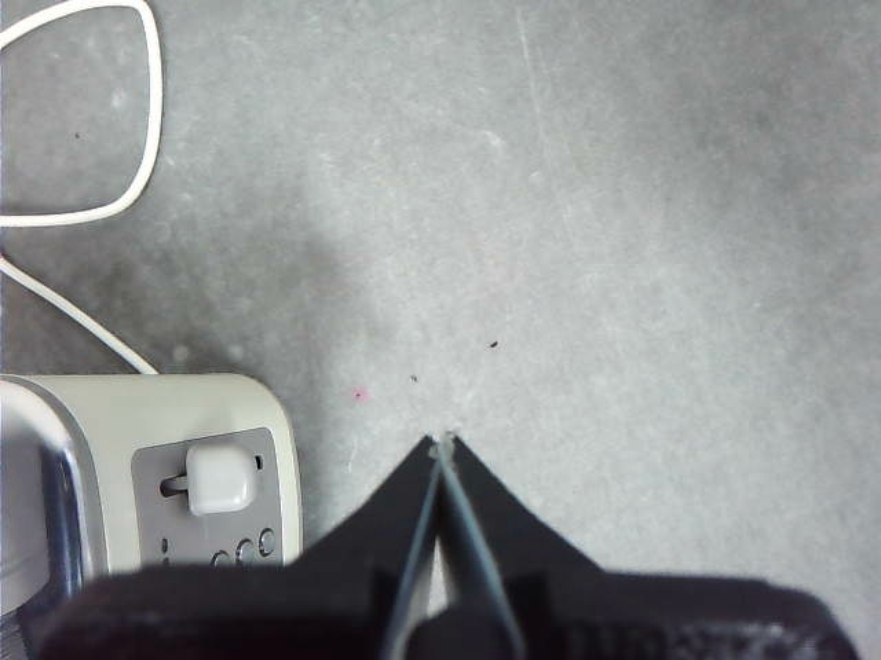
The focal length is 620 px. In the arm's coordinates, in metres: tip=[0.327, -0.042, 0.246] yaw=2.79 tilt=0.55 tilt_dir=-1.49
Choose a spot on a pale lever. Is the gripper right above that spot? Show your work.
Pale lever: at (222, 479)
Spot straight below the gripper: (548, 422)
Error right in the picture: about -0.120 m
Error up in the picture: about -0.022 m
Picture right, in the arm's axes = (cos(yaw), sin(yaw)) = (cos(2.79), sin(2.79)) = (-0.939, 0.344)
Picture up, in the arm's axes = (-sin(yaw), cos(yaw)) = (-0.344, -0.939)
Move = error right * picture right + error up * picture up = -0.120 * (-0.939, 0.344) + (-0.022) * (-0.344, -0.939) = (0.120, -0.021) m
Target = tip + move = (0.327, -0.042) + (0.120, -0.021) = (0.447, -0.063) m
Length of the move = sqrt(0.120^2 + (-0.021)^2) = 0.122 m
Lined up (within 0.02 m)? 0.122 >= 0.02, so no
